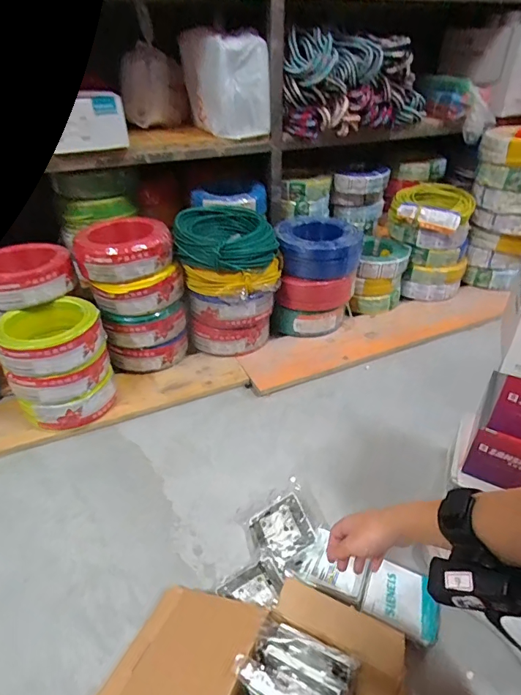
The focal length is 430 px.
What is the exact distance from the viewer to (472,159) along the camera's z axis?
1.326m

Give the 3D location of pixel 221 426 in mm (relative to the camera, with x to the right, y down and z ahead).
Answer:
(-82, 165, 889)

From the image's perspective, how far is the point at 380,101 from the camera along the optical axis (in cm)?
101.5

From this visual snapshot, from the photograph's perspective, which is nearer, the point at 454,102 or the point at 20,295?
the point at 20,295

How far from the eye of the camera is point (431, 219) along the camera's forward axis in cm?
112.5

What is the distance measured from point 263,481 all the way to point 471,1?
3.741 feet

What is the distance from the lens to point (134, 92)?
40.25 inches

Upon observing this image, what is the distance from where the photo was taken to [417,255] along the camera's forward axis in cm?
121.1

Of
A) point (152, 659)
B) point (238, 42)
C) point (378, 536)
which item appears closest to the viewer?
point (378, 536)

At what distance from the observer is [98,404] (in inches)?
33.05

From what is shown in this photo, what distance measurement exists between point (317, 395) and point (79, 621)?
58.7cm

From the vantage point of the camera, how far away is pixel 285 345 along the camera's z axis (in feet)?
3.507

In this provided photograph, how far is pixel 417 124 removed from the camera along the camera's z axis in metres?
1.132

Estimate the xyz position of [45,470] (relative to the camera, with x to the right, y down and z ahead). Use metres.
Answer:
(-0.389, 0.222, 0.774)

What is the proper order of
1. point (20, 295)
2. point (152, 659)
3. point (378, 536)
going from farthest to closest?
1. point (20, 295)
2. point (152, 659)
3. point (378, 536)

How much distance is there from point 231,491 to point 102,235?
0.552m

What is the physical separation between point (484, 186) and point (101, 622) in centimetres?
129.0

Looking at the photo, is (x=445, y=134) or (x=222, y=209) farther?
(x=445, y=134)

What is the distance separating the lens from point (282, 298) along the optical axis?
1.055 metres

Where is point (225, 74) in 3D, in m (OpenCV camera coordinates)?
(-0.073, -0.572, 0.894)

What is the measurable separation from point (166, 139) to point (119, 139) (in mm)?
128

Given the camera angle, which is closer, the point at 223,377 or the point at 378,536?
the point at 378,536

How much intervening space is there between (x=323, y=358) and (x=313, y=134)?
1.800ft
